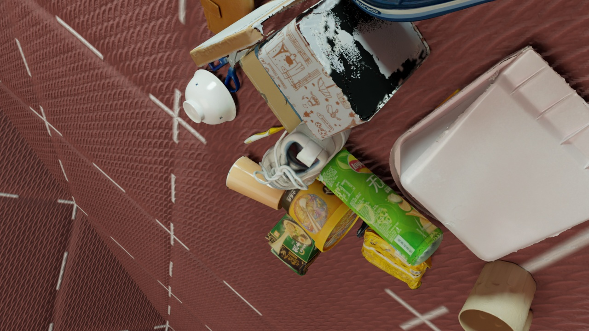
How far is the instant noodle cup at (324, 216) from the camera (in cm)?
77.2
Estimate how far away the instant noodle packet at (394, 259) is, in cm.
77.4
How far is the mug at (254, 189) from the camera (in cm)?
89.2
